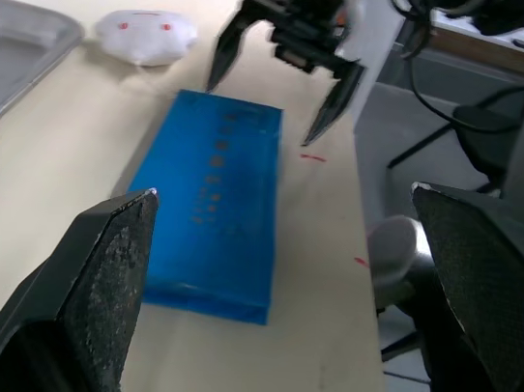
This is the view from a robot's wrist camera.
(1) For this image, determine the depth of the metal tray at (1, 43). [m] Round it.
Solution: Roughly 0.34 meters.
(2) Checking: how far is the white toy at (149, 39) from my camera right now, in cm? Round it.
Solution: I'd estimate 35 centimeters.
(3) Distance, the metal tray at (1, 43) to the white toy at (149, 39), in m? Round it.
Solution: roughly 0.14 meters
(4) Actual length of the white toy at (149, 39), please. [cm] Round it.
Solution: Probably 9 centimeters.
